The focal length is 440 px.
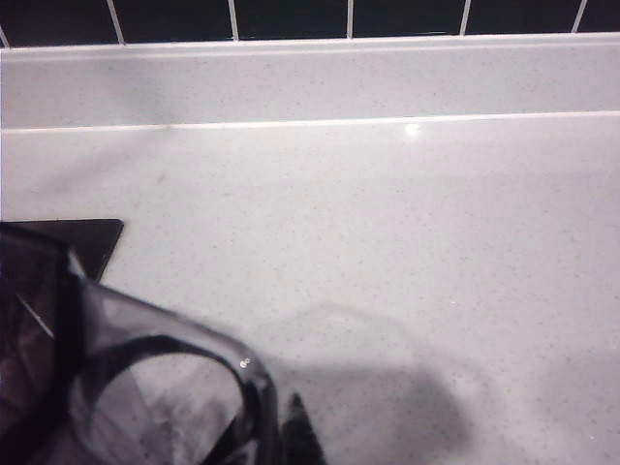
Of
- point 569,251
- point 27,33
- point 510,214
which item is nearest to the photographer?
point 569,251

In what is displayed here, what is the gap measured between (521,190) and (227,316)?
187 mm

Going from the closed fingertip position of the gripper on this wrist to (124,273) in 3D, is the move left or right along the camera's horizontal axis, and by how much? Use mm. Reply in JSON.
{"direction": "left", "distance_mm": 86}

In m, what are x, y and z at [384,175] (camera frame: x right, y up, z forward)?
(0.043, 0.035, 0.278)

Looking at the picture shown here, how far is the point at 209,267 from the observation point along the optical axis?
221mm

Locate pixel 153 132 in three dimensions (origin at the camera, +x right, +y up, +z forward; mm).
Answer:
(-117, 72, 320)

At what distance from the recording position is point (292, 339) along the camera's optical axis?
188 mm

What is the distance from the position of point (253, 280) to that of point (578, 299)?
0.15m

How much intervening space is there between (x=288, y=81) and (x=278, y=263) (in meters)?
0.15

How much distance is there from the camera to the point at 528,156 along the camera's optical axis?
0.29 m

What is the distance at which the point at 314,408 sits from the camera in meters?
0.17

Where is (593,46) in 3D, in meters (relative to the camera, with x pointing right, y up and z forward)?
(0.187, 0.124, 0.297)

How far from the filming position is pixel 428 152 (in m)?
0.30

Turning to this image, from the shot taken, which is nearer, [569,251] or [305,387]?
[305,387]

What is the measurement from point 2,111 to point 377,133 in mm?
268

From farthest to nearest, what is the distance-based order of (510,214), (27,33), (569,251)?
(27,33) > (510,214) > (569,251)

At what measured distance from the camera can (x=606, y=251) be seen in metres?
0.23

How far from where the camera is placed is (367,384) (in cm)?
17.2

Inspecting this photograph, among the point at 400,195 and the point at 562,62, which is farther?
the point at 562,62

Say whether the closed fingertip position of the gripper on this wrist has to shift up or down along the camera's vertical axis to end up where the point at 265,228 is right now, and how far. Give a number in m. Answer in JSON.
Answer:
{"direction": "up", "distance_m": 0.039}

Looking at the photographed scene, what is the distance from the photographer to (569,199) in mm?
257

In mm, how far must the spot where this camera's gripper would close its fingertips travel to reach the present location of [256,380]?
81

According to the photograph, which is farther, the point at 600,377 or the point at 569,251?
the point at 569,251

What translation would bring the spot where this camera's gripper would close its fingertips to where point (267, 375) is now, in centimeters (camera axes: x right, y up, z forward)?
(-1.0, -2.0, 8.0)

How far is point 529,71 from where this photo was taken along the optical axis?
307 millimetres

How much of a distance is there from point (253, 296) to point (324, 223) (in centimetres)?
6.2

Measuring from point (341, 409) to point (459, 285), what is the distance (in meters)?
0.08
